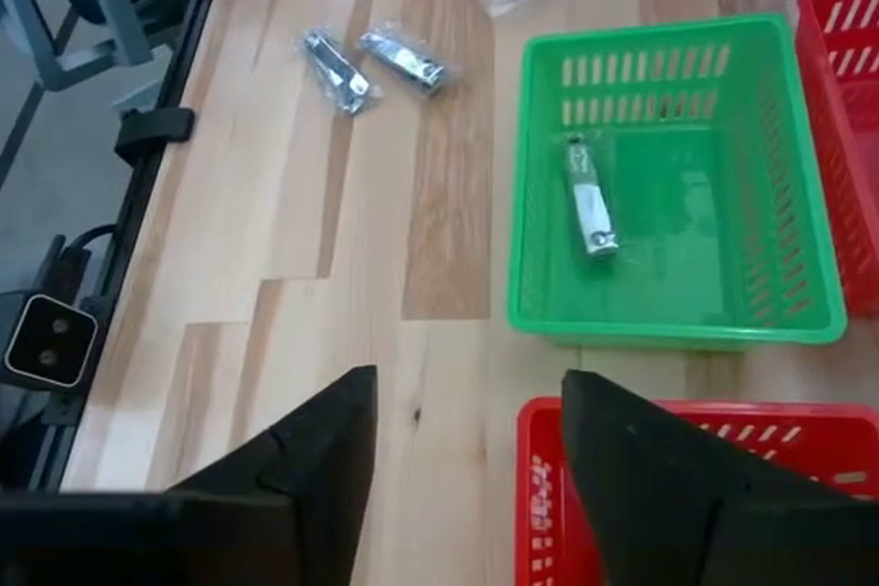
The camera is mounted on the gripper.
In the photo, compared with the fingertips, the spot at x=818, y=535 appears lower.
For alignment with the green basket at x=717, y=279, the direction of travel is right.
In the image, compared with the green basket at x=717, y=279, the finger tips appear lower.
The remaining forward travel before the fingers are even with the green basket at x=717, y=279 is 13.7 cm.
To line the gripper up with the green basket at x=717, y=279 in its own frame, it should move 12.9 cm to the right and 2.3 cm down.
